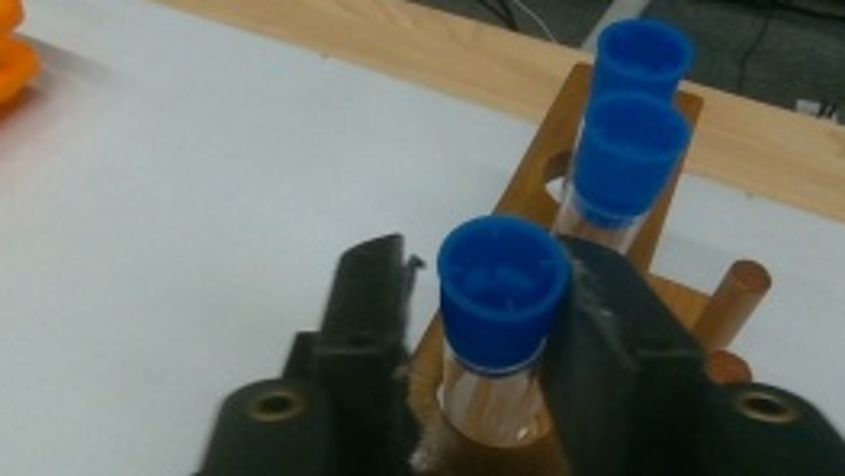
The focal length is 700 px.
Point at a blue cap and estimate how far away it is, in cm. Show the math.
Location: (499, 262)
Endpoints: (502, 217), (502, 371)
Size in the image = 371 − 217 = 154 px
Actual size ≈ 1.9 cm
Distance = focal length × actual size ÷ size in the image = 700 × 1.9 ÷ 154 = 8.6 cm
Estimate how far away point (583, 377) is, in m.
0.078
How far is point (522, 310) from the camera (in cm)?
7.7
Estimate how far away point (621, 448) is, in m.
0.071
